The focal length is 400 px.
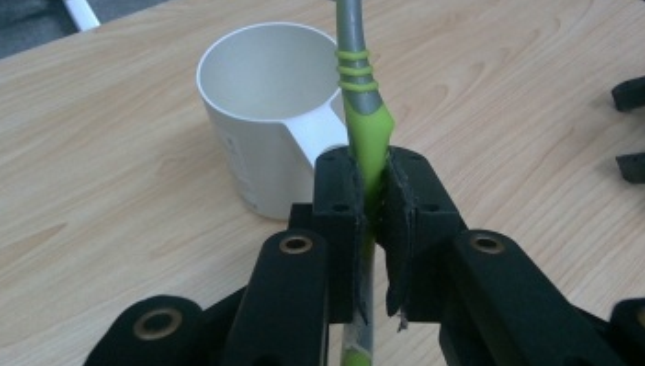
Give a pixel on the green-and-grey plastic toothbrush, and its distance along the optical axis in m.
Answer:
(361, 98), 0.093 m

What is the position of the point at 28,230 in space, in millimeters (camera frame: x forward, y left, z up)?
(254, 185, -30)

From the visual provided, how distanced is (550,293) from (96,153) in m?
0.304

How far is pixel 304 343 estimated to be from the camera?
0.053 meters

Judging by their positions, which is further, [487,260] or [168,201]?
[168,201]

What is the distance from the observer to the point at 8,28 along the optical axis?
52.26 inches

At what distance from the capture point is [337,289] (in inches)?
3.24

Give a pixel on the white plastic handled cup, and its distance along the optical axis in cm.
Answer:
[258,124], 17.8 cm

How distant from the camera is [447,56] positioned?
0.353 meters

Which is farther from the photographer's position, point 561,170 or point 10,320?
point 561,170

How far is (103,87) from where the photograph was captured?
32.6 cm

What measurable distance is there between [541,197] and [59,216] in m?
0.321

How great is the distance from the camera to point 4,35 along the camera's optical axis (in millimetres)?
1308

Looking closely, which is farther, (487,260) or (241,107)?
(241,107)

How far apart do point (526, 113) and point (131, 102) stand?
12.45 inches

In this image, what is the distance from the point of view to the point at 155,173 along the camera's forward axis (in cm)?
27.9

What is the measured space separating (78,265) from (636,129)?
0.411 metres

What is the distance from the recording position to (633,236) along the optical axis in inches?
10.08

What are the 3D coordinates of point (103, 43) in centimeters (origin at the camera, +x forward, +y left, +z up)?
(35.8, 19.7, 12.6)
